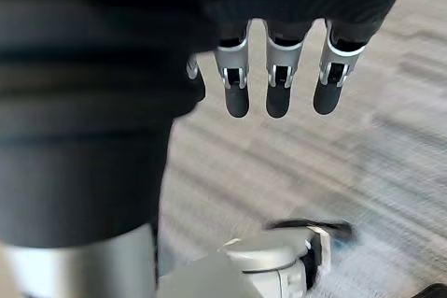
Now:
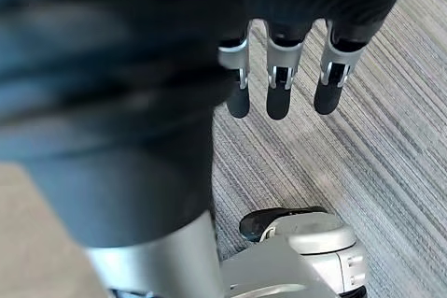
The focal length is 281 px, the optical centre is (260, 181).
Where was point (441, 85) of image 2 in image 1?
hidden
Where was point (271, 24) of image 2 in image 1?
on the gripper
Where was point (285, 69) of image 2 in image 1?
on the gripper
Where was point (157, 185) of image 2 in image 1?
on the gripper
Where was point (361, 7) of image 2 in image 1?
on the gripper
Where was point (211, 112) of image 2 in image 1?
on the gripper
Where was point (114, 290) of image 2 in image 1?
on the gripper
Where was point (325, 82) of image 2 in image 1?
on the gripper
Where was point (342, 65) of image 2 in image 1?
on the gripper
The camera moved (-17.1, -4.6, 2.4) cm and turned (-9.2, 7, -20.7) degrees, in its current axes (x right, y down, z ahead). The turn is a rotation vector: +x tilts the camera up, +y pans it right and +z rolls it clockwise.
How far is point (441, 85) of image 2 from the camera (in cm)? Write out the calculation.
In image 1: hidden, so can't triangulate
Depth by eye ~ 58.1 cm
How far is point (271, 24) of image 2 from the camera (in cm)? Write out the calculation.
In image 1: it moves with the camera, so can't triangulate
Depth by eye ~ 12.5 cm
